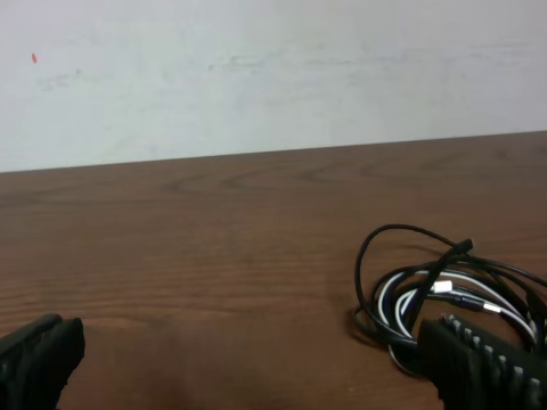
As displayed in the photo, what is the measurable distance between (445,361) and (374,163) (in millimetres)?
521

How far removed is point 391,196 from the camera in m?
0.50

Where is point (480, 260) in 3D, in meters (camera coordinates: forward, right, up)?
(0.359, 0.195, -0.052)

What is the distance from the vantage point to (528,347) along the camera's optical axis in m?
0.29

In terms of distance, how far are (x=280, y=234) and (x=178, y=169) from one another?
23.1 centimetres

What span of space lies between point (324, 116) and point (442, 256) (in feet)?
1.10

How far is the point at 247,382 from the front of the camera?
265 mm

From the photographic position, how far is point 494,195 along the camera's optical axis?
1.658 feet

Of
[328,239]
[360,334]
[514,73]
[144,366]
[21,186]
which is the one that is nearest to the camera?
[144,366]

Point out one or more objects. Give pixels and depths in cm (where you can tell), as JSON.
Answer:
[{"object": "pale wall", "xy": [251, 68], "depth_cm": 55.7}, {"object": "cables", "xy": [456, 298]}]

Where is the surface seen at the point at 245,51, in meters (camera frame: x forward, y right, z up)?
(0.544, -0.042, 0.226)

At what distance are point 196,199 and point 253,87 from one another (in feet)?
0.68

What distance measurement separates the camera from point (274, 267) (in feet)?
1.23

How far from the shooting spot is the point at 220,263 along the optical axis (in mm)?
376

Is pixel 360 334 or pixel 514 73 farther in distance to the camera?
pixel 514 73

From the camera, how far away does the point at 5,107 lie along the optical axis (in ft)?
1.68

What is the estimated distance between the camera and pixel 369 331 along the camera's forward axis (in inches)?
11.74

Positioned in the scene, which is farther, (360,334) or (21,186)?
(21,186)
